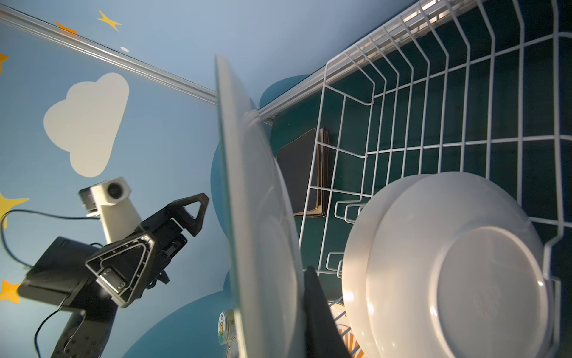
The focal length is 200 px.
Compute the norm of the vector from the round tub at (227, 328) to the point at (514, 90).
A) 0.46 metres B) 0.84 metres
B) 0.84 metres
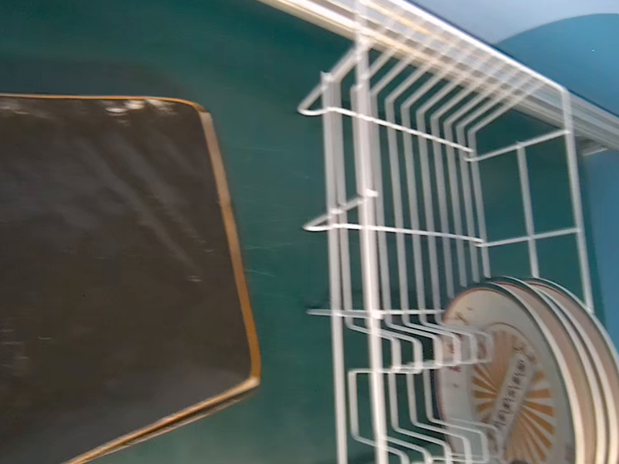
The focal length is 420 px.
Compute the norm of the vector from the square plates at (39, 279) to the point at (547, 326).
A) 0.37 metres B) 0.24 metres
A) 0.37 metres
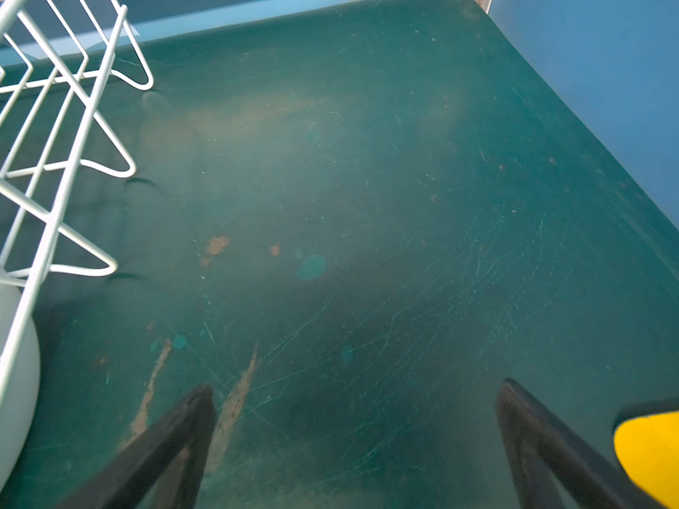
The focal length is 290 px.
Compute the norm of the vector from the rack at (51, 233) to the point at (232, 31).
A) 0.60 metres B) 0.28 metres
B) 0.28 metres
